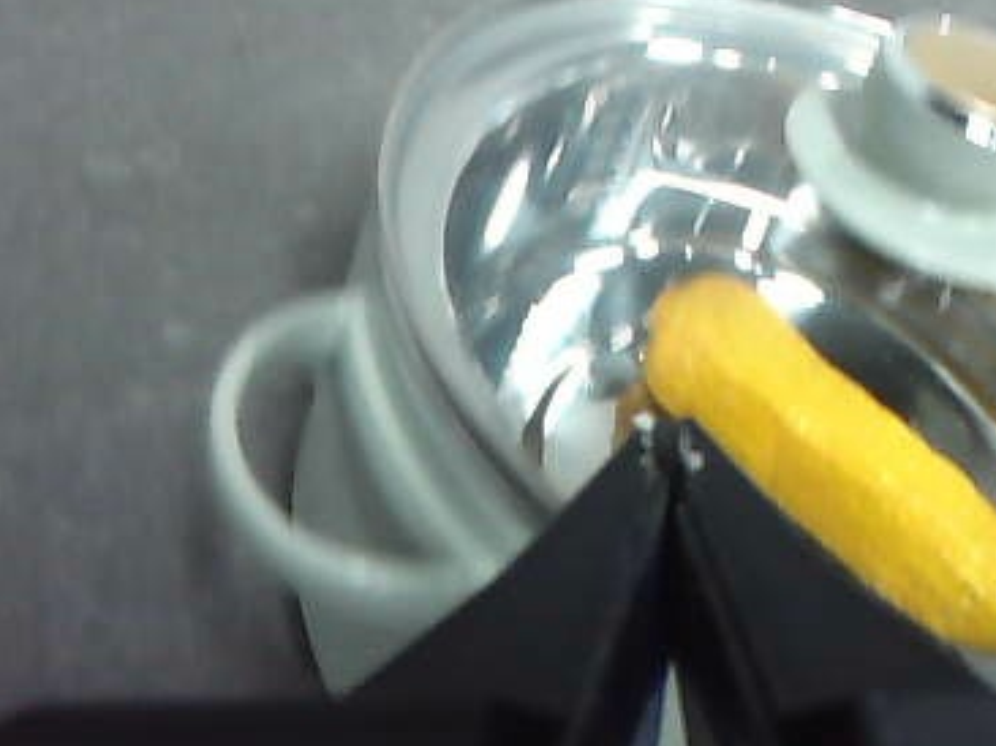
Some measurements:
Along the gripper's pointing direction, would the steamer at pixel [363, 510] lie beyond a 20 cm advance? Reply YES or NO.
Answer:
NO
Where does the steamer at pixel [363, 510] sit, left or right, with respect to the gripper?
Answer:
left
In the hand cam, gripper up or down to aim squarely at the steamer at pixel [363, 510]?
Answer:
down
